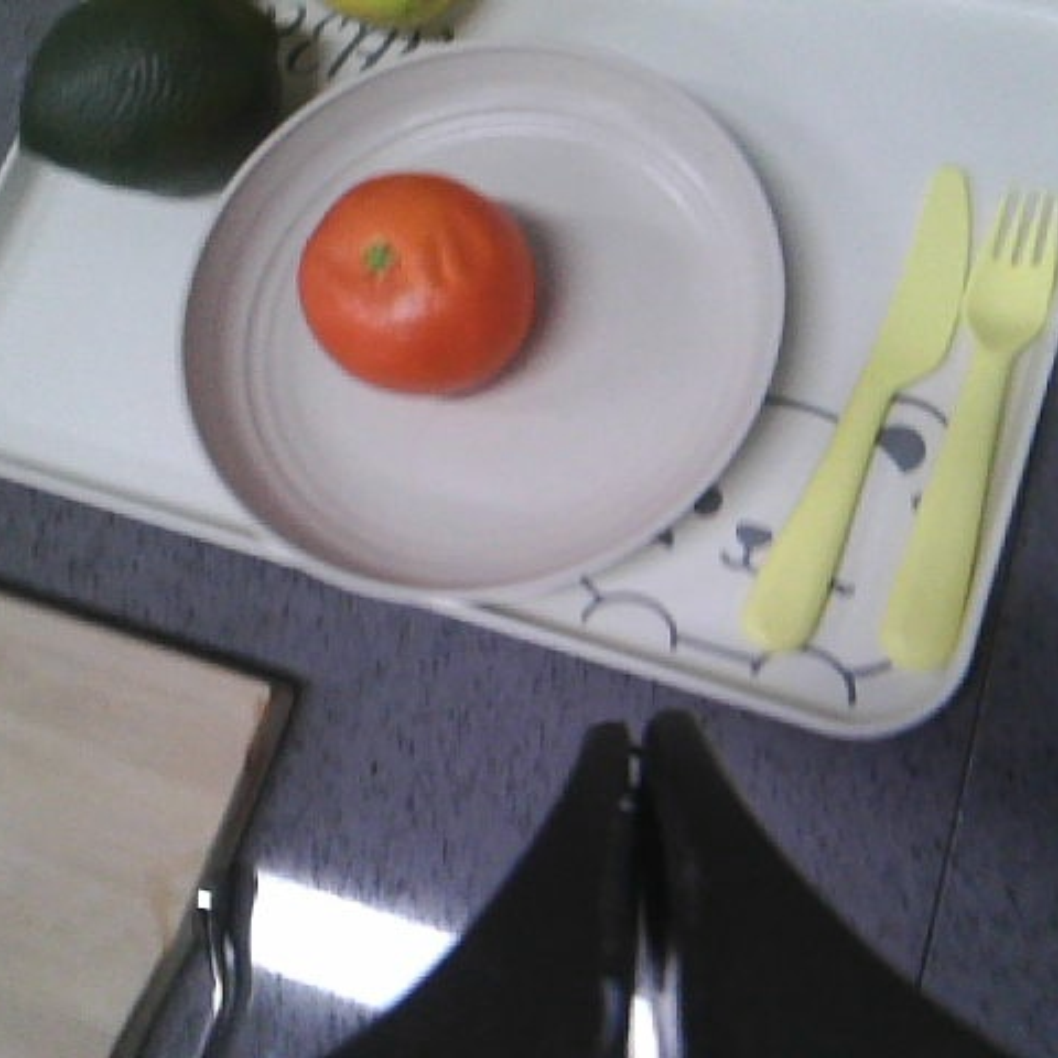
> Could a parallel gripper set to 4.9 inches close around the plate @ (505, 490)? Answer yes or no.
No
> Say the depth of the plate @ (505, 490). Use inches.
Roughly 14.0 inches
